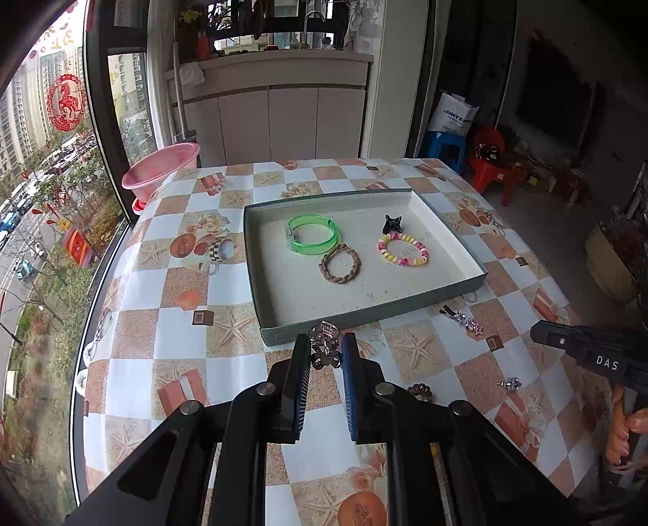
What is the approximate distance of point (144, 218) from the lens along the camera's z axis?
358 millimetres

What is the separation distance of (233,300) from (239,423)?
0.234 m

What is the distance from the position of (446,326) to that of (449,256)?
125mm

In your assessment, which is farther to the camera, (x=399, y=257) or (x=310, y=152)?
(x=310, y=152)

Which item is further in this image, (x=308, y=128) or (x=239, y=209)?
(x=308, y=128)

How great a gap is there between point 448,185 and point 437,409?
21.85 inches

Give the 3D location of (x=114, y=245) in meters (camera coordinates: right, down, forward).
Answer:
(-1.032, -0.151, 0.878)

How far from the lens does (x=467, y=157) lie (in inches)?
62.62

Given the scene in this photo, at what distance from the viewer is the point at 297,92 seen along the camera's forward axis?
112.9 cm

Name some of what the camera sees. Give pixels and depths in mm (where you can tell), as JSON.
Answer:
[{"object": "green bangle", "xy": [314, 239]}, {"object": "pink basin", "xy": [161, 168], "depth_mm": 938}, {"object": "braided brown bracelet", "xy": [339, 263]}, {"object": "grey tray", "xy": [364, 313], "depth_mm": 246}]

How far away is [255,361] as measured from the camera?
231 mm

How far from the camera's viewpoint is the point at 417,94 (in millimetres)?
1131

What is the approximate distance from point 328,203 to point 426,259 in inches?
6.81

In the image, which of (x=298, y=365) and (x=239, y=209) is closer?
(x=298, y=365)

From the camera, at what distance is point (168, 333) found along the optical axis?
0.232 m

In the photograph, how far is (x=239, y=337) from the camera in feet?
0.813

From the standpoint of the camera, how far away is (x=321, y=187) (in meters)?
0.451

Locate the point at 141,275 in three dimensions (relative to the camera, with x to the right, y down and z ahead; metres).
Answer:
(-0.254, -0.002, 0.275)
